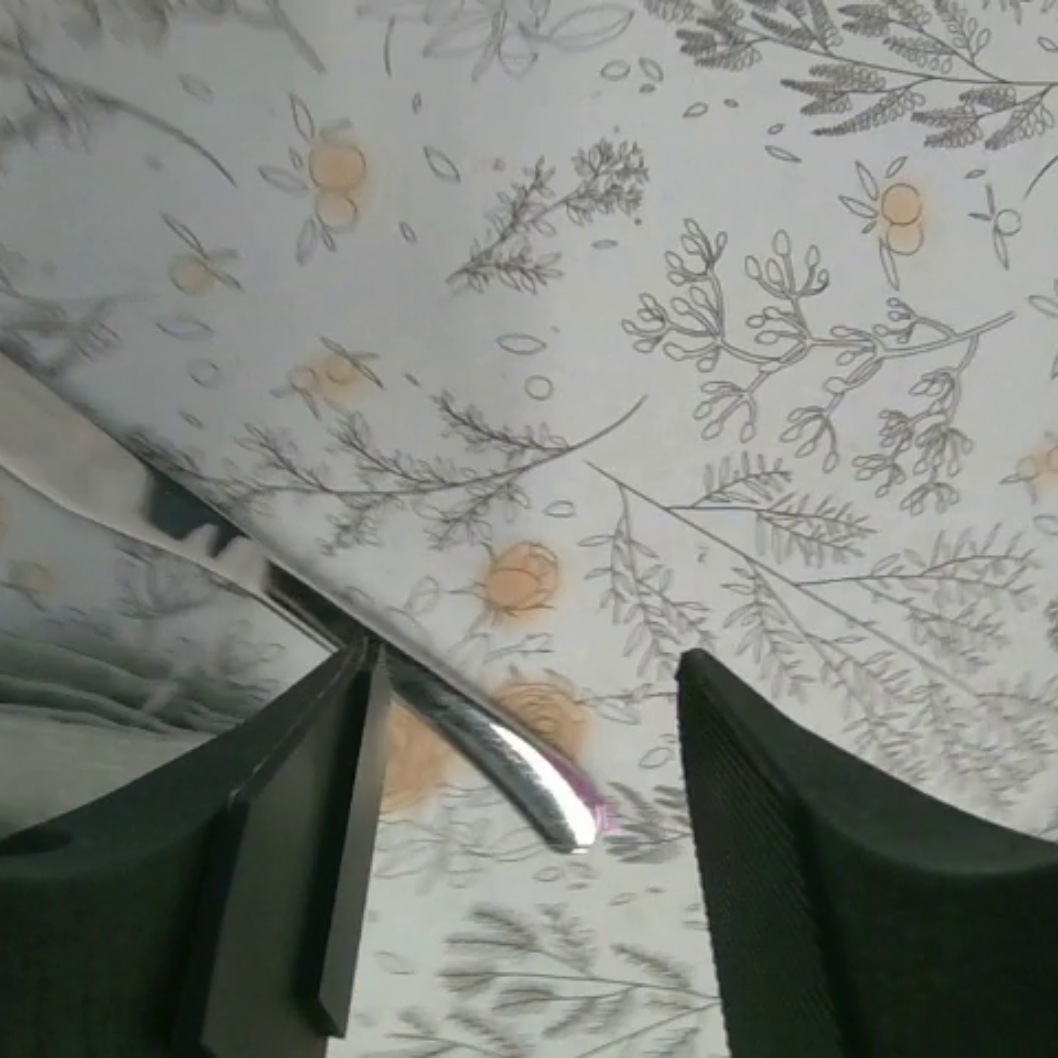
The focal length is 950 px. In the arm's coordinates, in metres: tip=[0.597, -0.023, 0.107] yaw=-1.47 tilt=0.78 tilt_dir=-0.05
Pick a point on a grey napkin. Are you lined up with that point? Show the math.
Grey napkin: pixel (7, 726)
Spot straight below the gripper: (480, 576)
Offset right in the picture: about -0.102 m
Offset up in the picture: about -0.025 m
Picture right, in the arm's axes = (cos(yaw), sin(yaw)) = (cos(-1.47), sin(-1.47)) = (0.101, -0.995)
Picture up, in the arm's axes = (-sin(yaw), cos(yaw)) = (0.995, 0.101)
Move = offset right * picture right + offset up * picture up = -0.102 * (0.101, -0.995) + (-0.025) * (0.995, 0.101) = (-0.035, 0.099) m
New position = tip + move = (0.597, -0.023) + (-0.035, 0.099) = (0.562, 0.076) m
Length of the move = sqrt((-0.035)^2 + 0.099^2) = 0.105 m
Lined up (within 0.02 m)? 0.105 >= 0.02, so no
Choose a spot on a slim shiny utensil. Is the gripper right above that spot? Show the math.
Slim shiny utensil: pixel (38, 439)
Spot straight below the gripper: (480, 576)
Offset right in the picture: about -0.103 m
Offset up in the picture: about 0.035 m
Picture right, in the arm's axes = (cos(yaw), sin(yaw)) = (cos(-1.47), sin(-1.47)) = (0.101, -0.995)
Picture up, in the arm's axes = (-sin(yaw), cos(yaw)) = (0.995, 0.101)
Move = offset right * picture right + offset up * picture up = -0.103 * (0.101, -0.995) + 0.035 * (0.995, 0.101) = (0.024, 0.106) m
New position = tip + move = (0.597, -0.023) + (0.024, 0.106) = (0.621, 0.083) m
Length of the move = sqrt(0.024^2 + 0.106^2) = 0.109 m
Lined up (within 0.02 m)? 0.109 >= 0.02, so no
